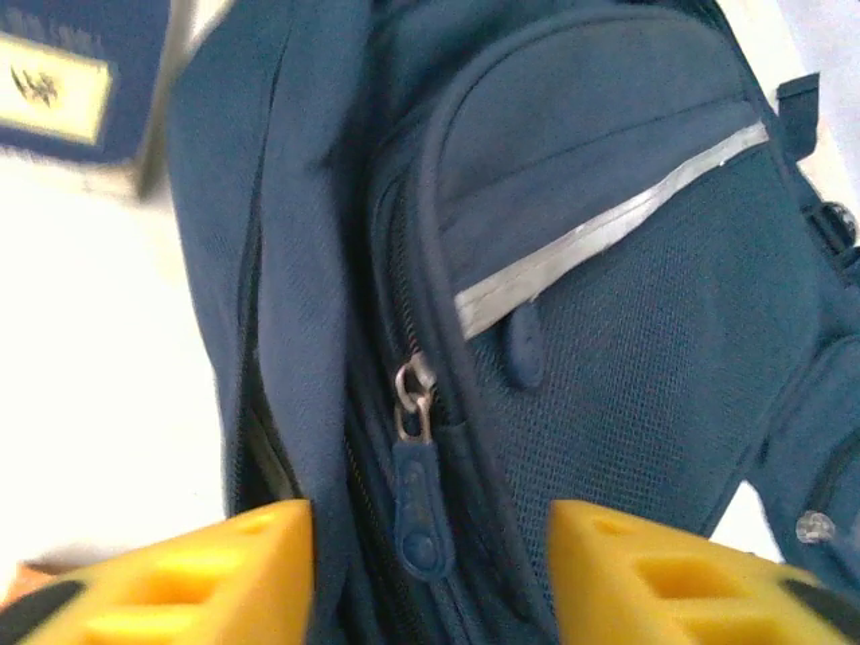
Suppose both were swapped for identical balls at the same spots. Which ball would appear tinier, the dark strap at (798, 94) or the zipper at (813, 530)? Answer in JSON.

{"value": "the dark strap"}

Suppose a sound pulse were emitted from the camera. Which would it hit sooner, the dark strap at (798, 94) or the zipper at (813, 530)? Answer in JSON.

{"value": "the zipper"}

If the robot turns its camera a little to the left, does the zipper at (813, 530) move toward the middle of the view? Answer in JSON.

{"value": "no"}

